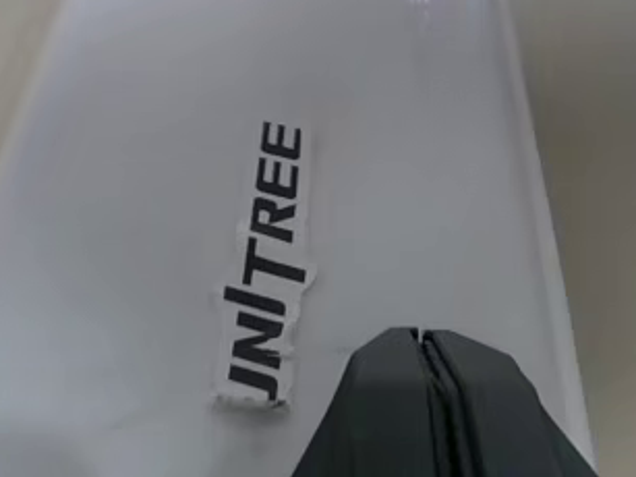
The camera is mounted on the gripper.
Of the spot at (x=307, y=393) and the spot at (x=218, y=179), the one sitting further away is the spot at (x=218, y=179).
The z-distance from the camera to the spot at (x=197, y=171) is 12.7 cm.
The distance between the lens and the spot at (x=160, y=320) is 10.9 cm.
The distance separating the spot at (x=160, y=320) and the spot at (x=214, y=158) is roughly 3.1 cm.
